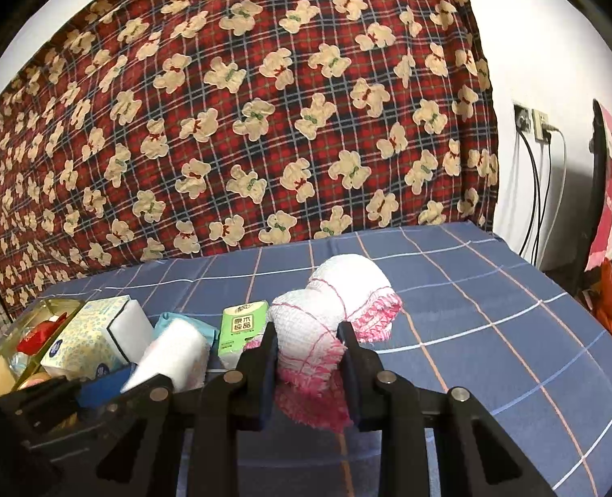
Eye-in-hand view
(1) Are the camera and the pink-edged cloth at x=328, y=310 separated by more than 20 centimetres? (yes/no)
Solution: No
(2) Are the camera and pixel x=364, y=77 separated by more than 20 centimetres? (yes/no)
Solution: Yes
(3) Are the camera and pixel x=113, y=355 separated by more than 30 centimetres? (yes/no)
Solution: No
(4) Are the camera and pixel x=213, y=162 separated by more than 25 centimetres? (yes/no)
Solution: Yes
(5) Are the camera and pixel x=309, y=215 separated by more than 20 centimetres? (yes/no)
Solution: Yes
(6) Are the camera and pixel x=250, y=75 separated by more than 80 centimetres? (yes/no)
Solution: No
